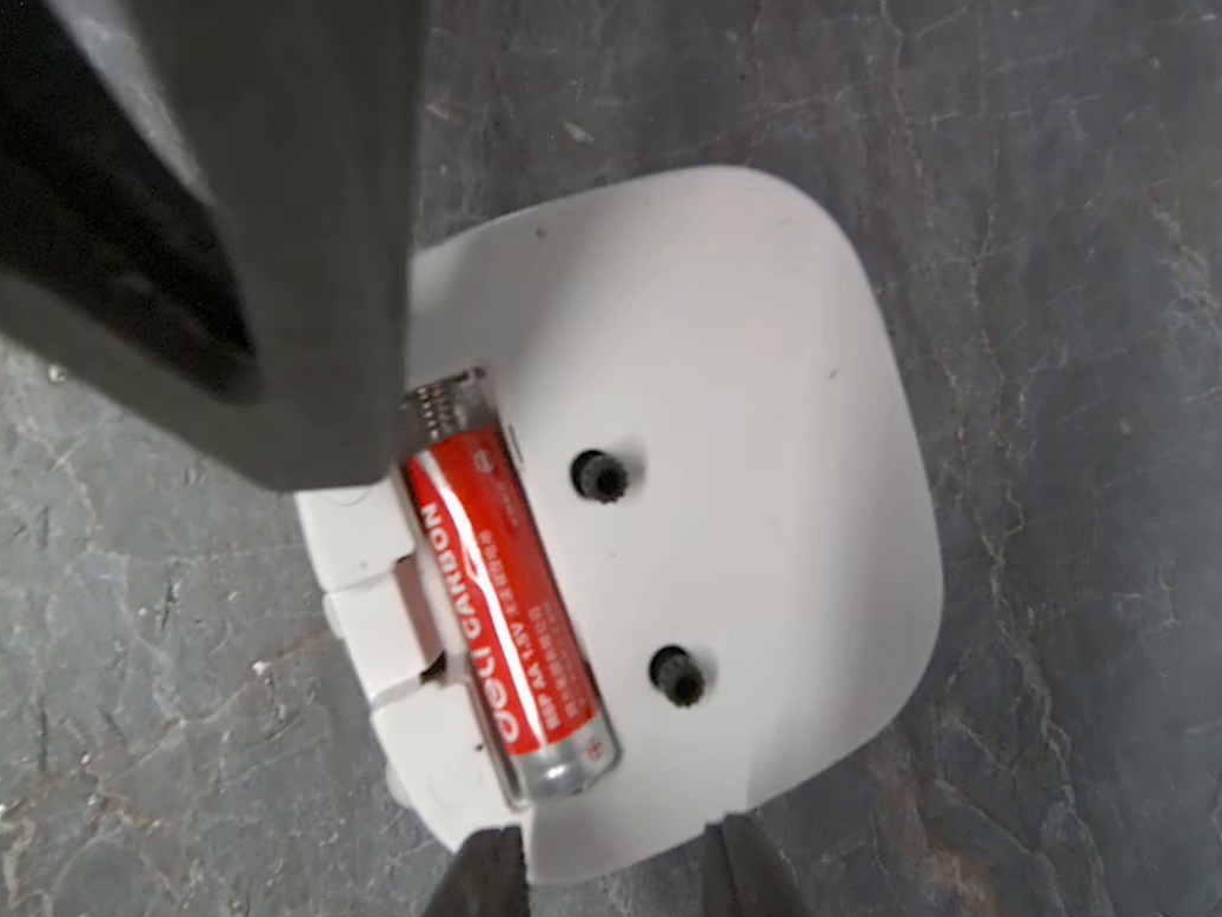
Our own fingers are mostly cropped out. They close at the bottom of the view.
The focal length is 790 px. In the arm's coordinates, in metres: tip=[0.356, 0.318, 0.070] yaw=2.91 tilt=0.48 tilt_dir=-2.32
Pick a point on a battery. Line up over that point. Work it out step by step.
Battery: at (526, 663)
Going straight down, the gripper lands at: (578, 789)
Gap right in the image: about -0.008 m
Gap up in the image: about 0.019 m
Image right, in the arm's axes = (cos(yaw), sin(yaw)) = (cos(2.91), sin(2.91)) = (-0.973, 0.230)
Image up, in the arm's axes = (-sin(yaw), cos(yaw)) = (-0.230, -0.973)
Move = gap right * image right + gap up * image up = -0.008 * (-0.973, 0.230) + 0.019 * (-0.230, -0.973) = (0.003, -0.020) m
Target = tip + move = (0.356, 0.318) + (0.003, -0.020) = (0.359, 0.298) m
Distance to move = sqrt(0.003^2 + (-0.020)^2) = 0.02022 m
Already lined up (within 0.02 m)? 0.02022 >= 0.02, so no
